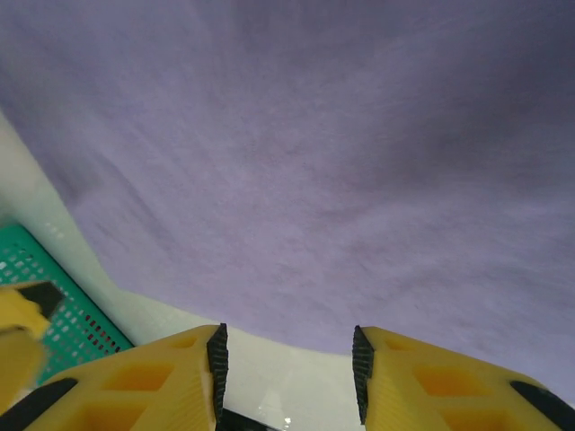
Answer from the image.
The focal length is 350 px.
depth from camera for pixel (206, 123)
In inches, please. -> approx. 6 inches
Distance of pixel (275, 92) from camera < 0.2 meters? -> yes
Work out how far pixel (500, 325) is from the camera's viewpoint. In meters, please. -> approx. 0.14 meters
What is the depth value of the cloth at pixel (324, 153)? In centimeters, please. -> approx. 14 centimeters
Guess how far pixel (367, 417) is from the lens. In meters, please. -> approx. 0.08 meters
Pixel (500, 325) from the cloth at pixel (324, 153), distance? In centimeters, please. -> approx. 10 centimeters
